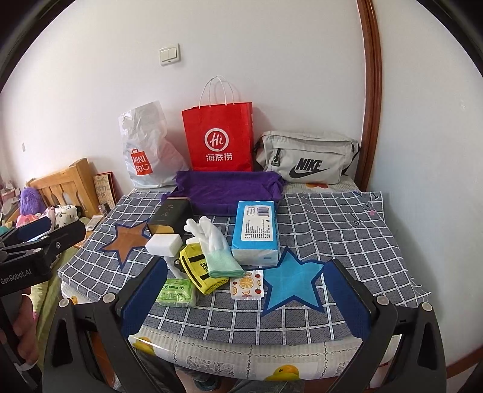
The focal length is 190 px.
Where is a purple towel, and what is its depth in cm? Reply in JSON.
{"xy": [229, 189], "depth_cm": 62.5}
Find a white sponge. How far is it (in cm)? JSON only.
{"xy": [163, 244], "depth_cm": 38.0}
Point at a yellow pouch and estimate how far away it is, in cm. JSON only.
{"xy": [201, 269], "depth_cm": 34.2}
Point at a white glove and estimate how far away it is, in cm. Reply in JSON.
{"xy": [211, 239], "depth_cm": 37.2}
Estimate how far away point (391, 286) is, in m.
0.275
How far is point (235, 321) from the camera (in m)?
0.276
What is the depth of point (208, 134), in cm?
59.9
